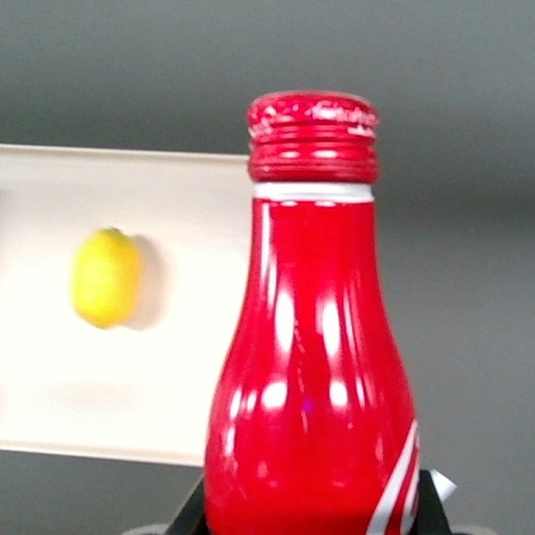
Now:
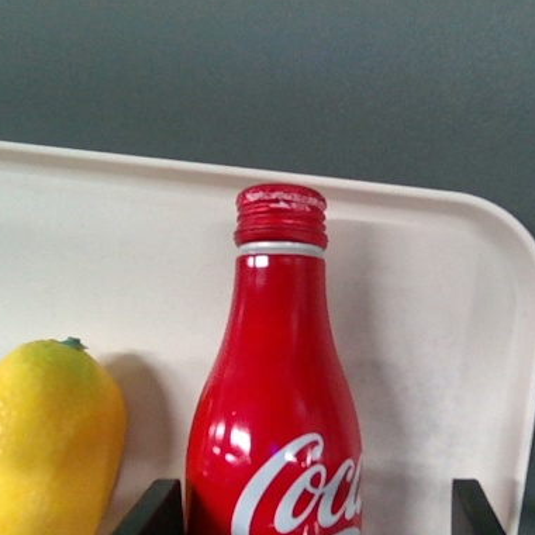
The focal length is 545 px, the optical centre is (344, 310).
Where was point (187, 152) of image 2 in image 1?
[147, 149]
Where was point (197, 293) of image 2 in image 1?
[161, 212]
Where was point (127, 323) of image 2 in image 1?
[130, 228]
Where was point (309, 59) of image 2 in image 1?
[198, 102]
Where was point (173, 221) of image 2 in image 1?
[145, 181]
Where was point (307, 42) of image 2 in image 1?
[197, 94]
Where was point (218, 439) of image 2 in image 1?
moved
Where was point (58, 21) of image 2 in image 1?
[73, 86]
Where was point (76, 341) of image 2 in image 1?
[115, 234]
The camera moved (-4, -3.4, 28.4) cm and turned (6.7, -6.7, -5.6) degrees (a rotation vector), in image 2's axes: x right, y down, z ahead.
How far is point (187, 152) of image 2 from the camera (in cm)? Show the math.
Same point in image 1: (147, 149)
Lens distortion: small
Without the rotation = (147, 149) rotated by (-6.7, 6.7, 5.6) degrees = (233, 206)
Shift in y = 206 - 152 = 54 px
Pixels from centre = 206 - 310 = -104 px
Depth = (focal length · move down - pixels from centre · move ahead) / shift = (545 · (-3.4) - (-104) · 28.4) / 54 = (-1853 - (-2953.6)) / 54 = 1100.6 / 54 = 20.4 cm
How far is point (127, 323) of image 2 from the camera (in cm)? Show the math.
Same point in image 1: (130, 228)
Lens distortion: small
Without the rotation = (130, 228) rotated by (-6.7, 6.7, 5.6) degrees = (208, 278)
Shift in x = 208 - 127 = 81 px
Pixels from centre = 208 - 344 = -136 px
Depth = (focal length · move right - pixels from centre · move ahead) / shift = (545 · (-4) - (-136) · 28.4) / 81 = (-2180 - (-3862.4)) / 81 = 1682.4 / 81 = 20.8 cm
